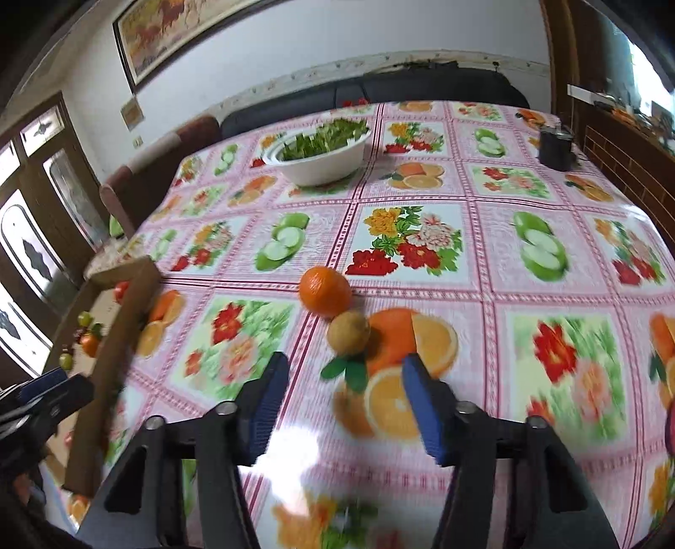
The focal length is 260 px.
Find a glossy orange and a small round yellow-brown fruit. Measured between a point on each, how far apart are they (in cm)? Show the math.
Glossy orange: at (325, 292), depth ≈ 16.4 cm
Small round yellow-brown fruit: at (349, 332), depth ≈ 14.8 cm
Gap in the image plane ≈ 2.8 cm
Depth gap = 16.4 - 14.8 = 1.6 cm
Straight-line distance = sqrt(gap in the image plane^2 + depth gap^2) = sqrt(2.8^2 + 1.6^2) = 3.2 cm
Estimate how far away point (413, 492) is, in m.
0.098
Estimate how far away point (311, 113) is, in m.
1.187
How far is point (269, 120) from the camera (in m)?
1.244
